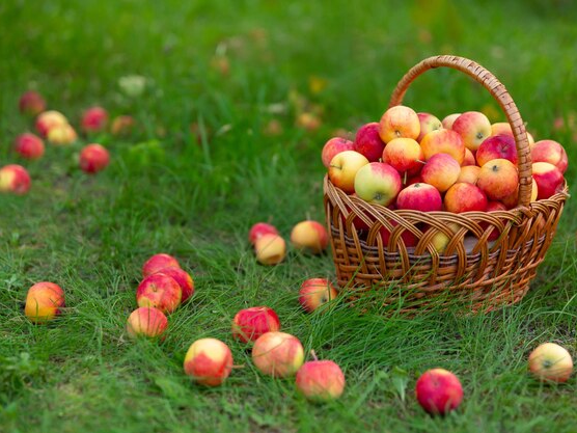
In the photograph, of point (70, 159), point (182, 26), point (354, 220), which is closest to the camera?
point (354, 220)

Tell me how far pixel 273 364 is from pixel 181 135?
2047 mm

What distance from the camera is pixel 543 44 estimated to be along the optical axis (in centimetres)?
566

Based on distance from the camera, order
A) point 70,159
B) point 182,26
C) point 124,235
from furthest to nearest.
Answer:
1. point 182,26
2. point 70,159
3. point 124,235

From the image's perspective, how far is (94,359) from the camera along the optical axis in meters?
2.21

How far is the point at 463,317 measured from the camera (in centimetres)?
243

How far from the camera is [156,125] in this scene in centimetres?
404

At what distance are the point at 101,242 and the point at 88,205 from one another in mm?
303

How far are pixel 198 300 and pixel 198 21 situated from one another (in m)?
3.71

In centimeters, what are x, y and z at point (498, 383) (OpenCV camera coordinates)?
(64, 51, 215)

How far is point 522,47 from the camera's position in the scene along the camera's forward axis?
549 cm

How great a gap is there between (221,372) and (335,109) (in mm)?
2504

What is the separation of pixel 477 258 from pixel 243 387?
879 mm

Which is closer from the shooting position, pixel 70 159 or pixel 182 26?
pixel 70 159

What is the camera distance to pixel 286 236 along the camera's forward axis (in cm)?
321

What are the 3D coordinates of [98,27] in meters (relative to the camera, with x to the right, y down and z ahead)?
(-1.28, -1.27, 4.77)

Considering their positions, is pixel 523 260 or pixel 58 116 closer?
pixel 523 260

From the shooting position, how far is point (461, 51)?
4.87 m

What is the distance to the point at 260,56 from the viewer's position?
505cm

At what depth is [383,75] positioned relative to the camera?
4.53 metres

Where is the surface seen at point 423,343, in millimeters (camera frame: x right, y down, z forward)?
(445, 416, 2331)

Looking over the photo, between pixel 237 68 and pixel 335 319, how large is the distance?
2.62m

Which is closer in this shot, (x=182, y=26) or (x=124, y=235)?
(x=124, y=235)
